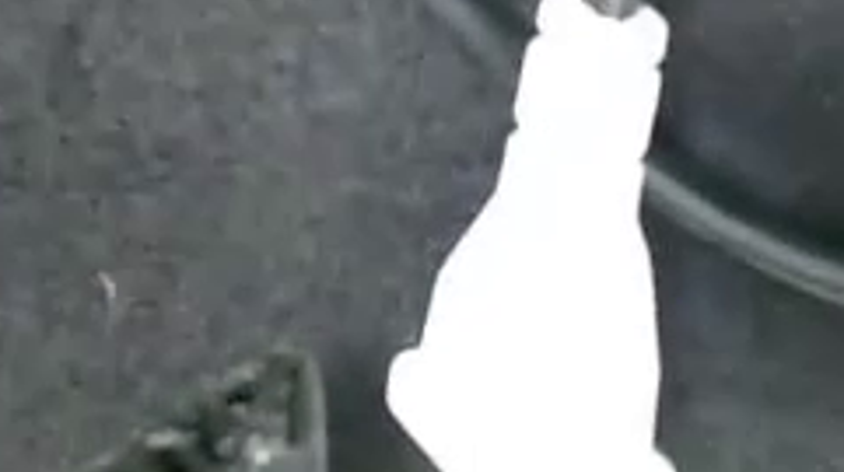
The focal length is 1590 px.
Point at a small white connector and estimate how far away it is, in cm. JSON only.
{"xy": [527, 389], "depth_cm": 12.7}
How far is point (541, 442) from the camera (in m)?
0.128
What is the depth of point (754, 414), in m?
0.136
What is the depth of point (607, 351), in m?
0.126
